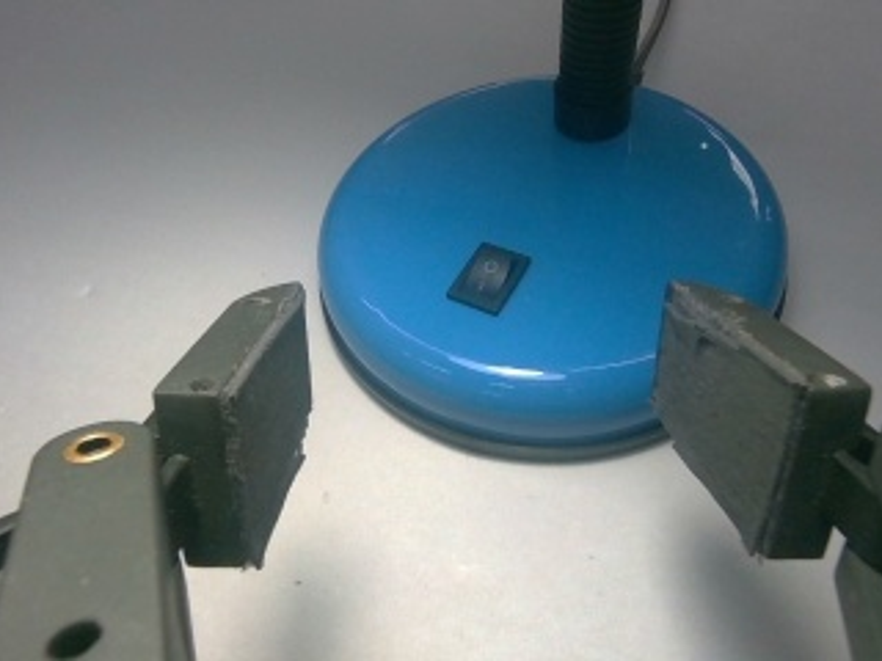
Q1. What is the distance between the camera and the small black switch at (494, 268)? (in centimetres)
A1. 16.3

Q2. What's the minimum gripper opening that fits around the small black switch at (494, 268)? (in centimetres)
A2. 1.5

